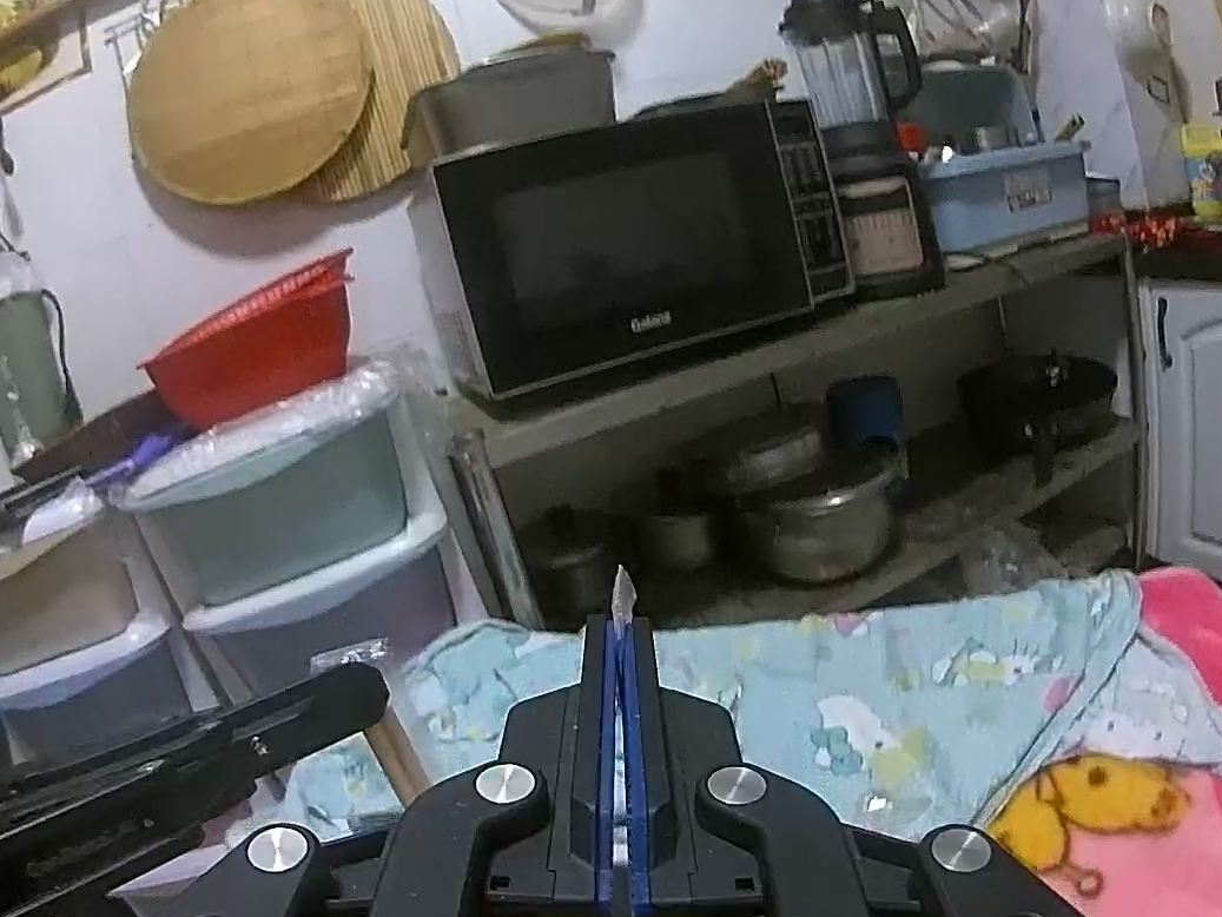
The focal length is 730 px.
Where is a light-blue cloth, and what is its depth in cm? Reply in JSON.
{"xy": [913, 721], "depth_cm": 43.5}
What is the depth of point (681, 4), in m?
1.063
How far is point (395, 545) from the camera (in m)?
0.759
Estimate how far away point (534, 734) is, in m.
0.094
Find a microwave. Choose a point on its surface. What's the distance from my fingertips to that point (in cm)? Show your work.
Where the fingertips would meet: at (621, 661), depth ≈ 12.9 cm
Microwave: at (606, 249), depth ≈ 73.3 cm
Ahead = object depth - fingertip depth = 73.3 - 12.9 = 60.4 cm
Right of the fingertips ≈ -1.0 cm
Down from the fingertips ≈ -25.8 cm
Straight-line distance = √(ahead² + right² + down²) = √(60.4² + (-1.0)² + (-25.8)²) = 65.7 cm
